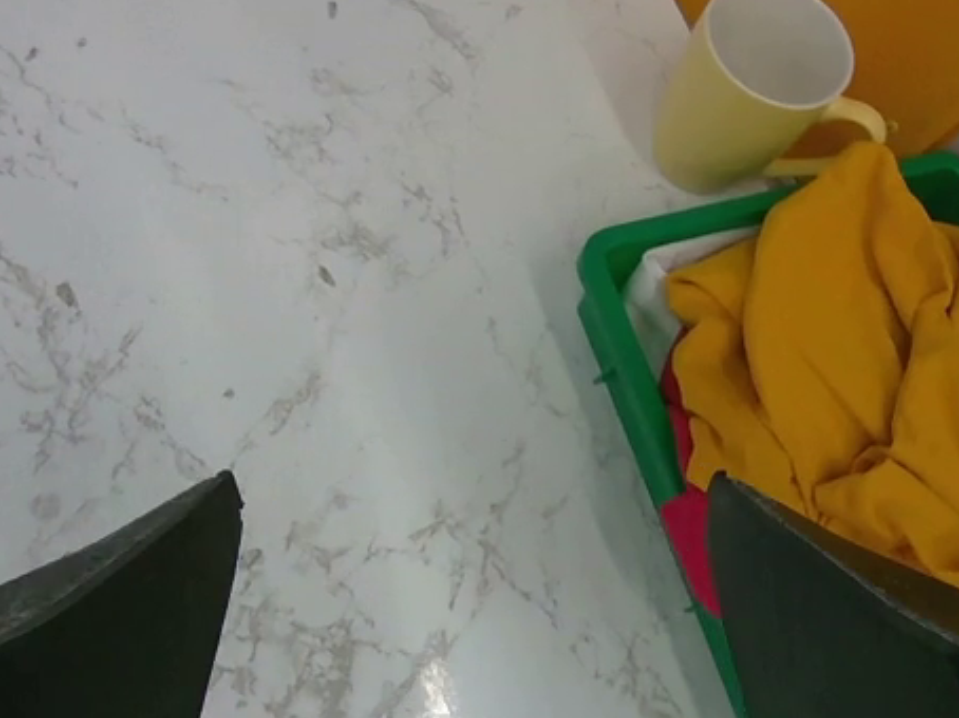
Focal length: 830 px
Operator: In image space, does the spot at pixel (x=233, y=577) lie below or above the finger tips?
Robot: below
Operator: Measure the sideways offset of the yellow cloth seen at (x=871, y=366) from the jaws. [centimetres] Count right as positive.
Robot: 18.3
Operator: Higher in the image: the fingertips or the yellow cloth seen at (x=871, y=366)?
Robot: the yellow cloth seen at (x=871, y=366)
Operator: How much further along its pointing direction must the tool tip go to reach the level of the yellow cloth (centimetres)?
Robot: 16.9
